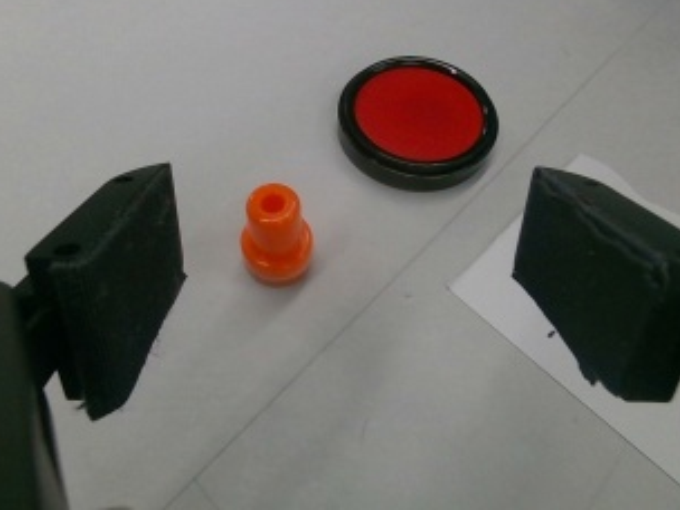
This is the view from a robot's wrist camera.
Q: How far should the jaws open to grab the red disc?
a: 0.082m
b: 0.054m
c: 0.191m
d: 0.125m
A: b
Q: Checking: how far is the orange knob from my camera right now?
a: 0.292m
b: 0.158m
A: b
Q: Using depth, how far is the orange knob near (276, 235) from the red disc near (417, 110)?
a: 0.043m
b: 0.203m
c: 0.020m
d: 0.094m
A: d
